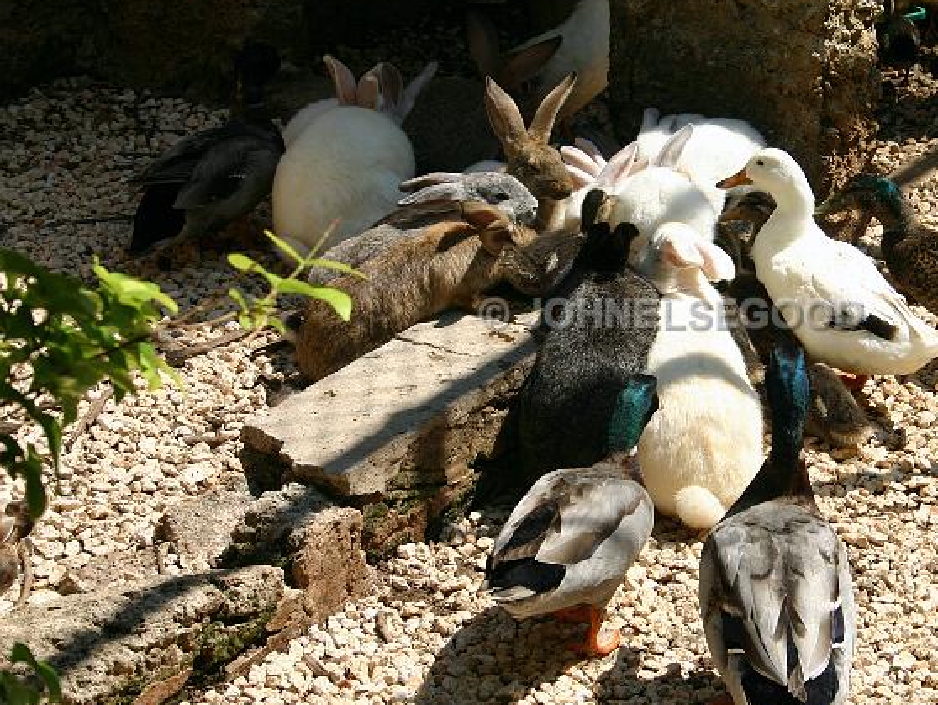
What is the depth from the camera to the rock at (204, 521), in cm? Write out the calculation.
Edge pixels: (152, 539), (255, 500)
Real size parallel to the image plane ≈ 32.3 cm
Size in the image = √((255 − 152)² + (539 − 500)²) = 110 px
Focal length ≈ 1550 px
Distance = focal length × real size / size in the image = 1550 × 32.3 / 110 = 455.1 cm
